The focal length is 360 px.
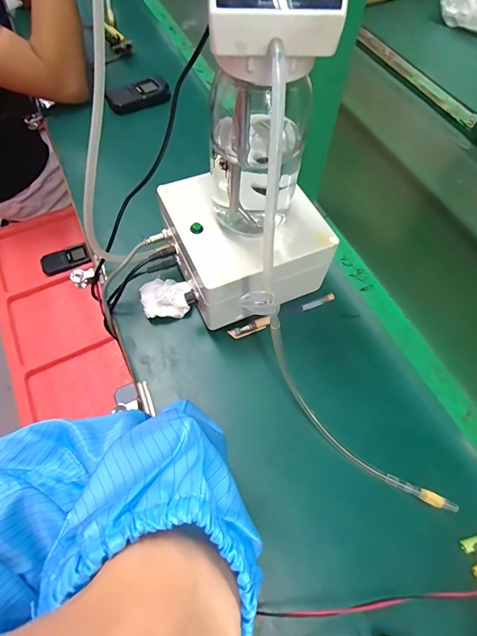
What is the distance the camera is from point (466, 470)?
0.371 metres

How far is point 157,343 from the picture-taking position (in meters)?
0.439

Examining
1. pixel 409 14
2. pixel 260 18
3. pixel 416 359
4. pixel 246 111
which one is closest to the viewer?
pixel 260 18

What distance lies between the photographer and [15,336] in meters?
0.697

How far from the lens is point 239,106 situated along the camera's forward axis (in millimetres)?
286

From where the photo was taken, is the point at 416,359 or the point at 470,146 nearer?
the point at 416,359

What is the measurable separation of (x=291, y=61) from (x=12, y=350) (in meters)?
0.694

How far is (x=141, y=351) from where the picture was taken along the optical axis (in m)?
0.433

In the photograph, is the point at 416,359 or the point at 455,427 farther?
the point at 416,359

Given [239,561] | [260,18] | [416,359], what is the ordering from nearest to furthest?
1. [239,561]
2. [260,18]
3. [416,359]

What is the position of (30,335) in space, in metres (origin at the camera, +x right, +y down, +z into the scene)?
(-0.410, 0.034, 0.700)

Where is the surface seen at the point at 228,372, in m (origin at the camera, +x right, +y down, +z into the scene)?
(-0.012, 0.064, 0.421)

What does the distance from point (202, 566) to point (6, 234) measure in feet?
2.962

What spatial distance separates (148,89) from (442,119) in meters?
0.547

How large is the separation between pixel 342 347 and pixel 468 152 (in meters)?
0.470

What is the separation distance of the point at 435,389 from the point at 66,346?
2.058 ft

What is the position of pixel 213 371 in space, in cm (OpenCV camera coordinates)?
(-2.9, 6.3, 42.0)

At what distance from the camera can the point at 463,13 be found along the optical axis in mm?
776

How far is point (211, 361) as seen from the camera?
425 mm

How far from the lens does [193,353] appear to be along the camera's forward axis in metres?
0.430

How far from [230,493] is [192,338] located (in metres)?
0.288

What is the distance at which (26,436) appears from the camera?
0.913ft

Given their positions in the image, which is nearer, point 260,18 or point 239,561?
point 239,561
